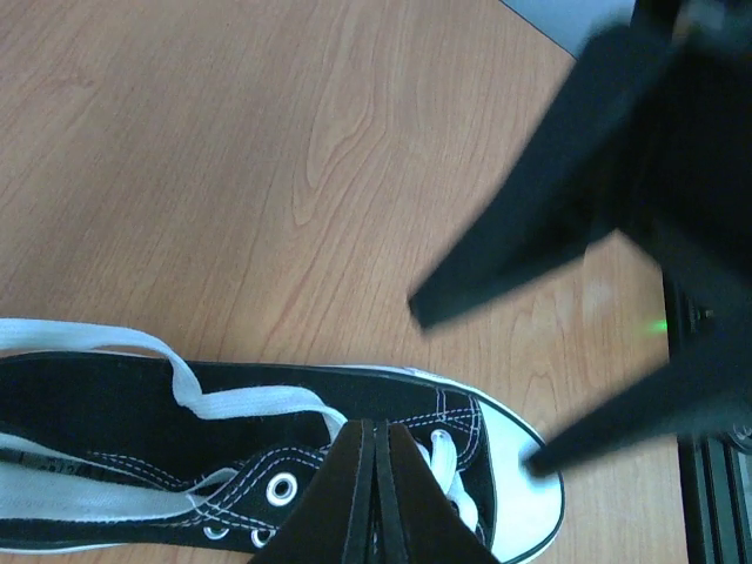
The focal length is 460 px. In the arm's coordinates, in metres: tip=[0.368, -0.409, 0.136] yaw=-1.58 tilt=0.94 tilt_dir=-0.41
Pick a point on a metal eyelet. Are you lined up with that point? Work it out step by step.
Metal eyelet: at (283, 487)
Going straight down, the gripper lands at: (285, 459)
Offset right in the image ≈ 0.000 m
Offset up in the image ≈ -0.008 m
Image right, in the arm's axes = (cos(yaw), sin(yaw)) = (cos(-1.58), sin(-1.58)) = (-0.009, -1.000)
Image up, in the arm's axes = (-sin(yaw), cos(yaw)) = (1.000, -0.009)
Move = offset right × image right + offset up × image up = 0.000 × (-0.009, -1.000) + (-0.008) × (1.000, -0.009) = (-0.008, 0.000) m
New position = tip + move = (0.368, -0.409) + (-0.008, 0.000) = (0.360, -0.409) m
Length of the move = √((-0.008)² + 0.000²) = 0.008 m
Lined up (within 0.02 m)? 0.008 < 0.02, so yes
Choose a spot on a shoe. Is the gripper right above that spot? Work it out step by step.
Shoe: at (168, 449)
Going straight down, the gripper lands at: (285, 459)
Offset right in the image ≈ -0.033 m
Offset up in the image ≈ 0.003 m
Image right, in the arm's axes = (cos(yaw), sin(yaw)) = (cos(-1.58), sin(-1.58)) = (-0.009, -1.000)
Image up, in the arm's axes = (-sin(yaw), cos(yaw)) = (1.000, -0.009)
Move = offset right × image right + offset up × image up = -0.033 × (-0.009, -1.000) + 0.003 × (1.000, -0.009) = (0.003, 0.033) m
New position = tip + move = (0.368, -0.409) + (0.003, 0.033) = (0.371, -0.376) m
Length of the move = √(0.003² + 0.033²) = 0.033 m
Lined up (within 0.02 m)? 0.033 ≥ 0.02, so no
